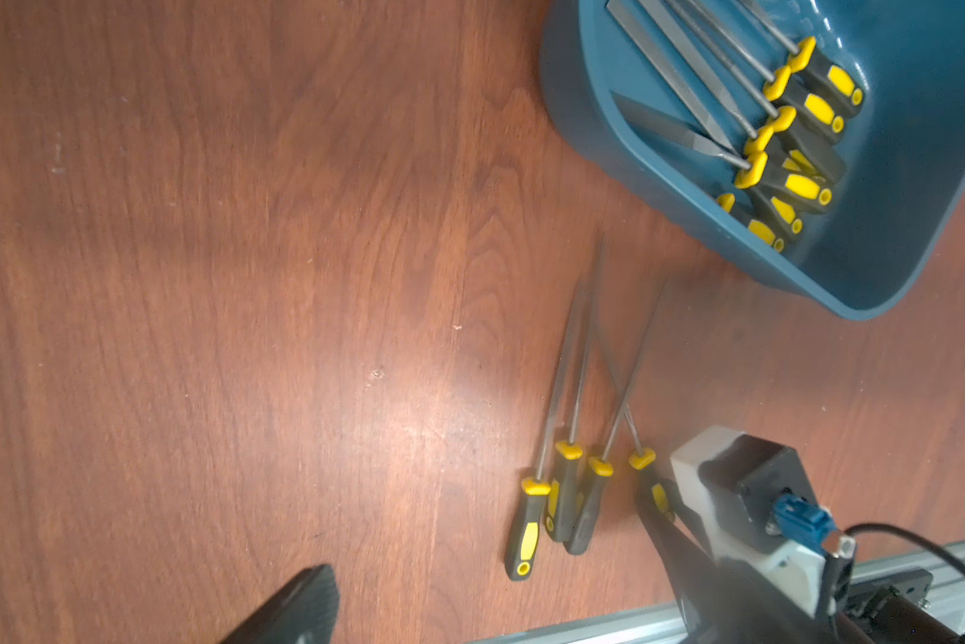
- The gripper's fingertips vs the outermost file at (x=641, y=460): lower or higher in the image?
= Lower
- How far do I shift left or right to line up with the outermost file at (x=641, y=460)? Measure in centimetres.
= 8 to the right
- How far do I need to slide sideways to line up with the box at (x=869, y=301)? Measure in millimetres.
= 197 to the right
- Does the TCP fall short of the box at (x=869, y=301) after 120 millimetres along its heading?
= Yes
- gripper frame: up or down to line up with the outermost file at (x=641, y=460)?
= down
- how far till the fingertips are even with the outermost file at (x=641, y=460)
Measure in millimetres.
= 150
